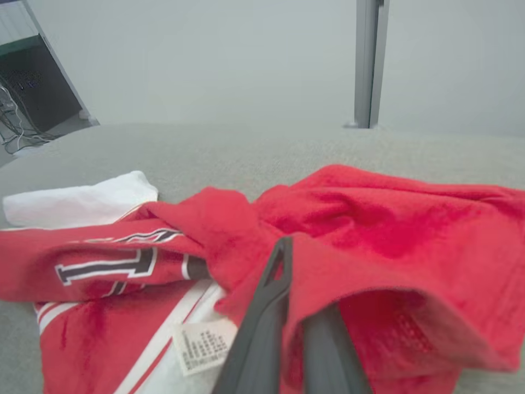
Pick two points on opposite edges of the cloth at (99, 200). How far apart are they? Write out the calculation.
Real span: about 12.9 cm
Edge pixels: (7, 219), (156, 190)
Apparent span = sqrt((156 - 7)^2 + (219 - 190)^2) = 152 px
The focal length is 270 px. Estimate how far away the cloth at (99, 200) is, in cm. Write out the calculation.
Distance = focal length * real span / apparent span = 270 * 12.9 / 152 = 22.9 cm
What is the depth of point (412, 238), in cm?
16.9
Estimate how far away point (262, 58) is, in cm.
65.0
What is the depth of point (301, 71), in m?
0.637
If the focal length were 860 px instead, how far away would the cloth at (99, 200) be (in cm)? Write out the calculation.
Distance = focal length * real span / apparent span = 860 * 12.9 / 152 = 73.0 cm
